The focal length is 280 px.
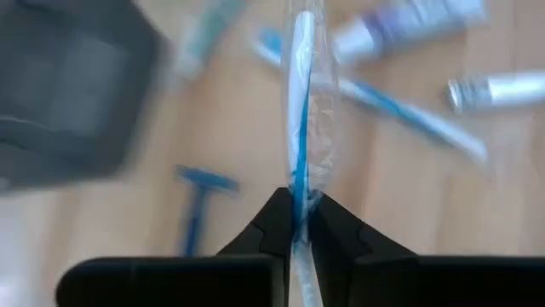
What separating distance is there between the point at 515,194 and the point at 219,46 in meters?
0.219

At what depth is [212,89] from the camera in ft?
0.660

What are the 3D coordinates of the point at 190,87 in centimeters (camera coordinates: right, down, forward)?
(-6.3, -5.1, 20.4)

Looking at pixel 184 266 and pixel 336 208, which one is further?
pixel 336 208

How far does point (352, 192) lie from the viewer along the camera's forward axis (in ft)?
0.593

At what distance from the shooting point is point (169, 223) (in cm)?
19.6

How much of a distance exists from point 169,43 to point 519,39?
24.0cm

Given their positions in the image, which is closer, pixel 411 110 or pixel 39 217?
pixel 411 110

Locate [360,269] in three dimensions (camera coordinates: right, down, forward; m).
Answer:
(0.017, 0.022, 0.053)

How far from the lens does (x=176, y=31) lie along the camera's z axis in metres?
0.210

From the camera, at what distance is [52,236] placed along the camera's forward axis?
0.207 m

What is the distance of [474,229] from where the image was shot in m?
0.169

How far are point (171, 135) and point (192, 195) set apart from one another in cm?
4.7

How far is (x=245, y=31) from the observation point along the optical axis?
202 mm

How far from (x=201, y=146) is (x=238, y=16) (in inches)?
3.95

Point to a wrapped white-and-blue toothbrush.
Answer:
(300, 95)

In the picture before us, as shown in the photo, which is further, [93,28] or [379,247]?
[93,28]

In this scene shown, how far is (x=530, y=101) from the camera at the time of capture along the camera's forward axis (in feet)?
0.557
